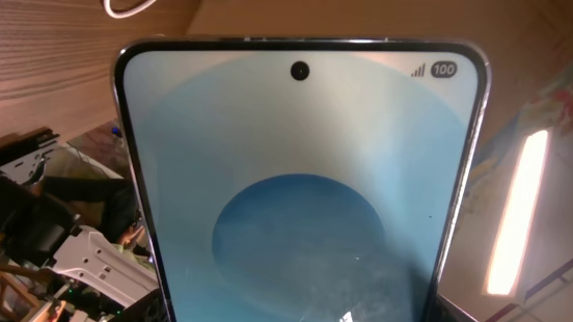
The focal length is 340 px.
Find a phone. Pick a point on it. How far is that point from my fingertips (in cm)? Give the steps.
Where the fingertips would meet: at (295, 306), depth ≈ 9.5 cm
Phone: at (301, 138), depth ≈ 6.8 cm
Ahead = object depth - fingertip depth = 6.8 - 9.5 = -2.7 cm
Right of the fingertips ≈ 0.2 cm
Down from the fingertips ≈ -4.4 cm
Total distance = √(ahead² + right² + down²) = √((-2.7)² + 0.2² + (-4.4)²) = 5.2 cm
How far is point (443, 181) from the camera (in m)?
0.07
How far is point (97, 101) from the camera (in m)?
0.64
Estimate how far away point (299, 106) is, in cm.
6.5
